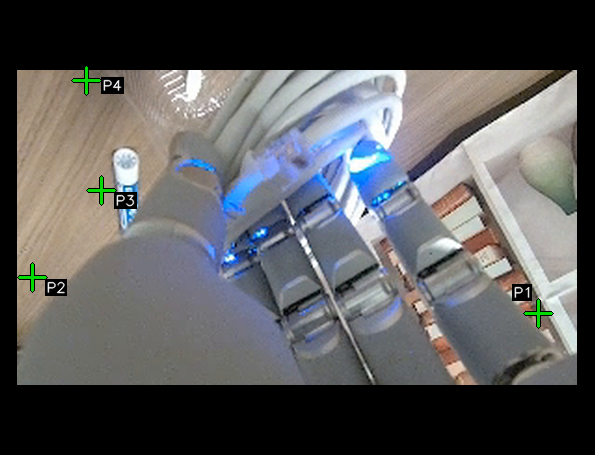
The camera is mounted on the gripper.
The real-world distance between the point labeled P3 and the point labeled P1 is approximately 0.47 meters.
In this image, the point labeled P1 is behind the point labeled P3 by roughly 0.14 meters.
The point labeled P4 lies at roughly 0.25 meters from the camera.
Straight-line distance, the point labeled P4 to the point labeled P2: 0.25 meters.
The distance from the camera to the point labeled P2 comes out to 0.40 meters.
